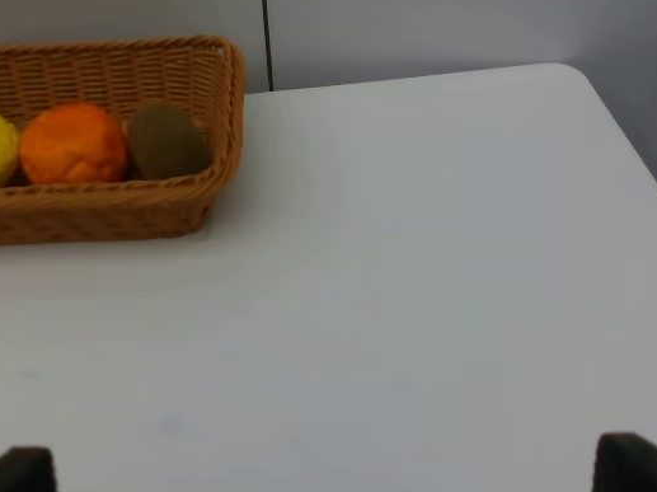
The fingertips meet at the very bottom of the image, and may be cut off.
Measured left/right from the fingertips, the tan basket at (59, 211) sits 16.1 centimetres to the left.
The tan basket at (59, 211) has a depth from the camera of 50.9 centimetres.
